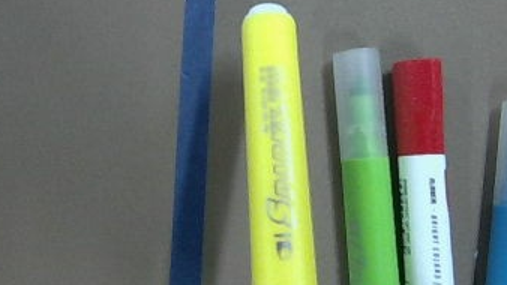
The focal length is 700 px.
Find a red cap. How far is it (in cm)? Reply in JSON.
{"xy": [417, 78], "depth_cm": 22.5}
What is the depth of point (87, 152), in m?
0.22
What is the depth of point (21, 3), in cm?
22.5
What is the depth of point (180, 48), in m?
0.23
